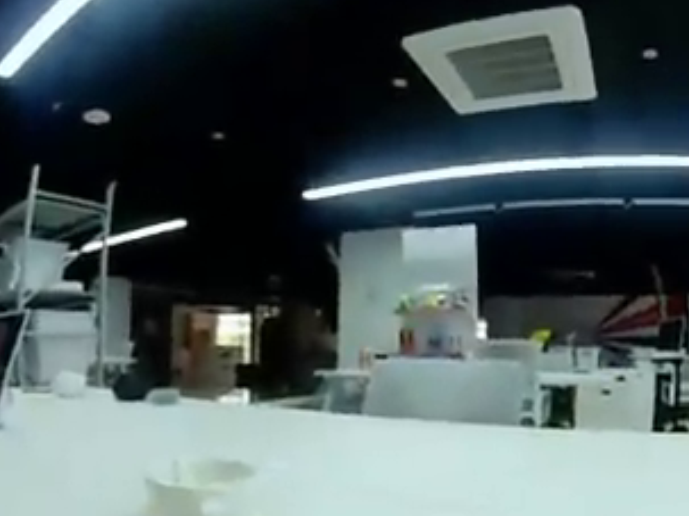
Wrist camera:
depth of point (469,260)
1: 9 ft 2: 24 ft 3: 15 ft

3

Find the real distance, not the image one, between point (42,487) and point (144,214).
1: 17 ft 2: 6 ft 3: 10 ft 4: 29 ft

1

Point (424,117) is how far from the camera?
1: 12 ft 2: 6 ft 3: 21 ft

1

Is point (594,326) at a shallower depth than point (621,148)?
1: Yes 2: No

2

